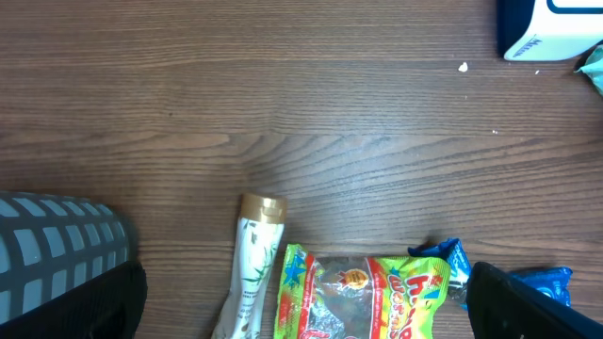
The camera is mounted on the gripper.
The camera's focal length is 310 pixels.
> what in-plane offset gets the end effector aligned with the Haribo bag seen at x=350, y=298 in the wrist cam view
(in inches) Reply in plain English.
Shift it 1.9 inches to the right and 7.0 inches down.
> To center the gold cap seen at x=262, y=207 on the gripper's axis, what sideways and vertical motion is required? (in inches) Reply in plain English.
The in-plane displacement from the gripper axis to the gold cap seen at x=262, y=207 amounts to 1.6 inches to the left and 3.7 inches down.
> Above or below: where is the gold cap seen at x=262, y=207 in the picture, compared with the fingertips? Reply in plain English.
In the picture, the gold cap seen at x=262, y=207 is above the fingertips.
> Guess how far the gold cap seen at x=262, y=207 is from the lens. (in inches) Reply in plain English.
About 11.9 inches.
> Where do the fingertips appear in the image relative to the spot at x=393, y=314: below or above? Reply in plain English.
In the image, the fingertips are above the spot at x=393, y=314.
